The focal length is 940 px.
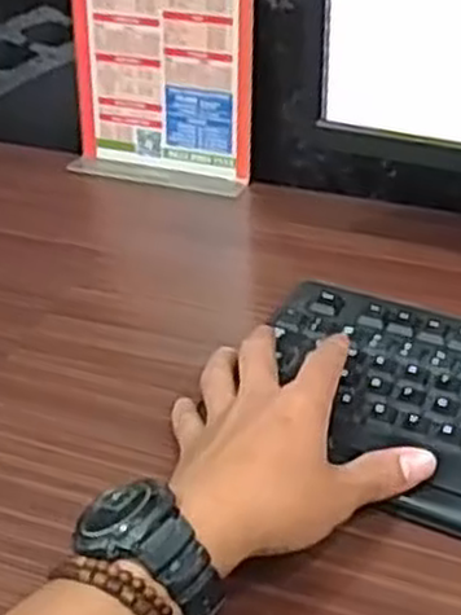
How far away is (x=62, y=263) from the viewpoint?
0.69 m

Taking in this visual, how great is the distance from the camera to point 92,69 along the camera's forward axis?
77.2 centimetres

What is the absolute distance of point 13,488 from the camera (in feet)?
1.66

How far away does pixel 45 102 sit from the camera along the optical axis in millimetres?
917

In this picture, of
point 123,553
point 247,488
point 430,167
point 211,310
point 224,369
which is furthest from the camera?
point 430,167

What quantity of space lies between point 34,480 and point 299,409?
0.17 metres

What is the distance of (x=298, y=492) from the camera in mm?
409

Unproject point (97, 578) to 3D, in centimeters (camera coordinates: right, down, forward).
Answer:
(-5.0, 10.2, 34.8)

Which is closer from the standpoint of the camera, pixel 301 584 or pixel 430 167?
pixel 301 584

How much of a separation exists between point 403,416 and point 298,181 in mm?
331

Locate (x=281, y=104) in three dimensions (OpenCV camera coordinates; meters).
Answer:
(0.040, -0.159, 0.751)

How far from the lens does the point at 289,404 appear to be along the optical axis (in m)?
0.44

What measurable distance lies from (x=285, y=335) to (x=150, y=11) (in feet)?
1.03

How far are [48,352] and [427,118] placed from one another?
27.9 centimetres

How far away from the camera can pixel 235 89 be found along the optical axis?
2.403 feet

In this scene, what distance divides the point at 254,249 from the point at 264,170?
99 millimetres

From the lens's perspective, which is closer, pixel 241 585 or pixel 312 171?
pixel 241 585

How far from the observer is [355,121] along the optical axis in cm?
61.6

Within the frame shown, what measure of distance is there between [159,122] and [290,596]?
45.3cm

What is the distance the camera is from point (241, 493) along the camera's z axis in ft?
1.29

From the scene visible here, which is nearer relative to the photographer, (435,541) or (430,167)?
(435,541)

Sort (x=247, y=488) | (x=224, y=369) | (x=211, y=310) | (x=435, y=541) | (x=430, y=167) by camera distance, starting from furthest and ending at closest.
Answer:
(x=430, y=167)
(x=211, y=310)
(x=224, y=369)
(x=435, y=541)
(x=247, y=488)

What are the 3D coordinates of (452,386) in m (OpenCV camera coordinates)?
(0.122, 0.044, 0.513)
